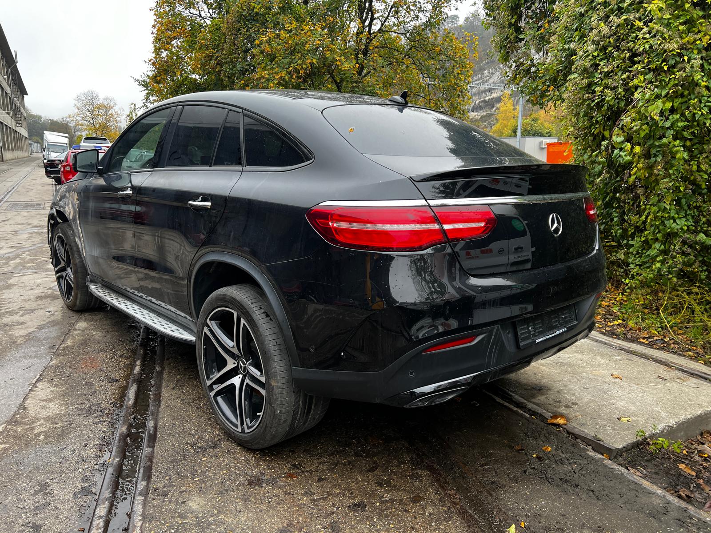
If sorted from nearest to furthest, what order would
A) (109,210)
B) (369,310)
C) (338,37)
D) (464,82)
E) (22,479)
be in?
(369,310) → (22,479) → (109,210) → (338,37) → (464,82)

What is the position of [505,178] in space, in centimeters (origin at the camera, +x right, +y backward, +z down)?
(62, -221, -37)

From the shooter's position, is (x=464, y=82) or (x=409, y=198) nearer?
(x=409, y=198)

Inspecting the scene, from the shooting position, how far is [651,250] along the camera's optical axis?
430 centimetres

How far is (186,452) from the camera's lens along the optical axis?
2.60m

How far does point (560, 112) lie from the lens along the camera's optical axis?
20.5 feet

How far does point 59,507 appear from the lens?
2.21 meters

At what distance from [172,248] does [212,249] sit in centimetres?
48

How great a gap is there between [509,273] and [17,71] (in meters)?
95.4

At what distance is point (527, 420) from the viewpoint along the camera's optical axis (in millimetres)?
2938

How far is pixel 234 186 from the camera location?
8.55 feet

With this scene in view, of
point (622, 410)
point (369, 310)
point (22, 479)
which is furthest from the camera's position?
point (622, 410)

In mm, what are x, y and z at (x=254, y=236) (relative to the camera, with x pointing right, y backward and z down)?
(-457, -2400, -136)

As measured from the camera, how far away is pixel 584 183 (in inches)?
109

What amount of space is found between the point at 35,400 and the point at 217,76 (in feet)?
53.6

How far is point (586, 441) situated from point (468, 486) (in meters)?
0.76

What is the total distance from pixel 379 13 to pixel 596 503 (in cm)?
1719

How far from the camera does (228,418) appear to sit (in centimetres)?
268

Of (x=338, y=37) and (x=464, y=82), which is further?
(x=464, y=82)

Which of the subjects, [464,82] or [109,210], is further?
[464,82]

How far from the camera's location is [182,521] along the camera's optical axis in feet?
6.92

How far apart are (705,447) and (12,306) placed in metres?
5.66

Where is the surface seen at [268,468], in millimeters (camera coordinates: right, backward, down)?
(-407, -2488, 948)
